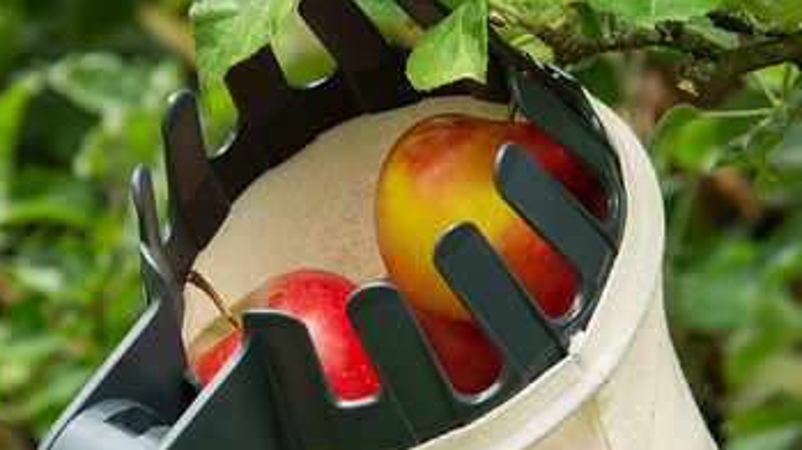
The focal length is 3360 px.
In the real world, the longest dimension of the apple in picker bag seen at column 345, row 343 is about 3.4 inches.
